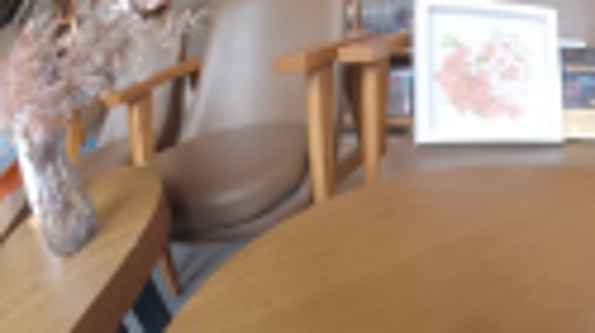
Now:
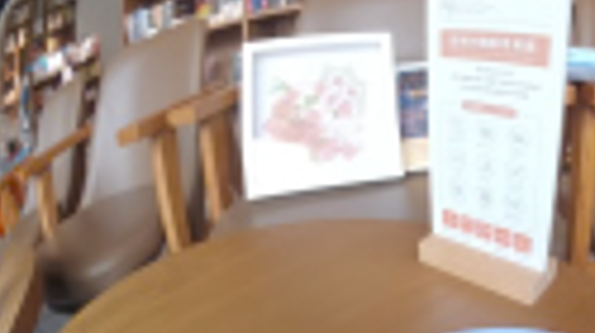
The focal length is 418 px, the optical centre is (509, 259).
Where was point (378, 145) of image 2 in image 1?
[540, 110]
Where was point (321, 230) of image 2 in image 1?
[556, 173]
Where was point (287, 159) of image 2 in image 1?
[456, 111]
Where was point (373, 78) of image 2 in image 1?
[538, 48]
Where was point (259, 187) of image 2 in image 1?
[428, 133]
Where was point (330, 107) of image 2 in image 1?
[498, 68]
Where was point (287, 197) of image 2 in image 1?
[456, 145]
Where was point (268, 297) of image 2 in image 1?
[541, 219]
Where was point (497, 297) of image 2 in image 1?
out of view
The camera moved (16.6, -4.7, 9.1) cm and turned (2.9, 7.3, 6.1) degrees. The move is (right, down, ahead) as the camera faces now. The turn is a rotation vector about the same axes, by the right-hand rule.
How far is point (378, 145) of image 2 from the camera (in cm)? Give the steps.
In image 1: (540, 110)
Lens distortion: too large to triangulate
Depth by eye ~ 69.5 cm
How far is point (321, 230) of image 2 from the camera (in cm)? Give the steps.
In image 1: (556, 173)
Lens distortion: too large to triangulate
Depth by eye ~ 37.3 cm
